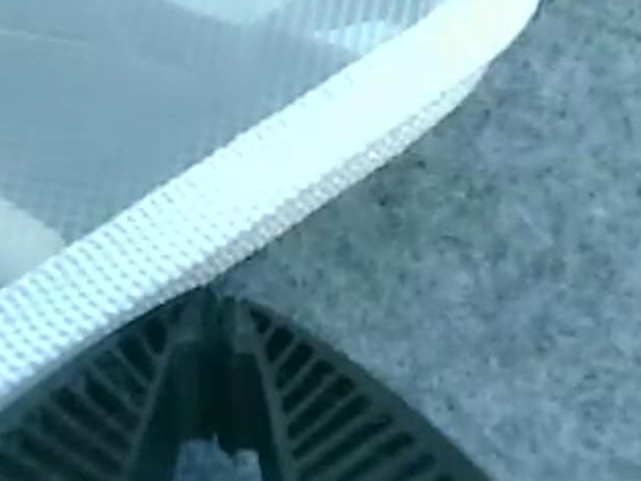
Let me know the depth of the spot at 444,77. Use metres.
About 0.116 m
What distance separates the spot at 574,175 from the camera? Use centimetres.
About 14.6 cm
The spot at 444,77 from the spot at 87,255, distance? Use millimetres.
About 50 mm
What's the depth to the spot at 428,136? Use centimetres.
About 14.5 cm
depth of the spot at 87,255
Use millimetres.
About 112 mm
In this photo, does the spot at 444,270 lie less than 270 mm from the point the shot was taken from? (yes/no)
Yes
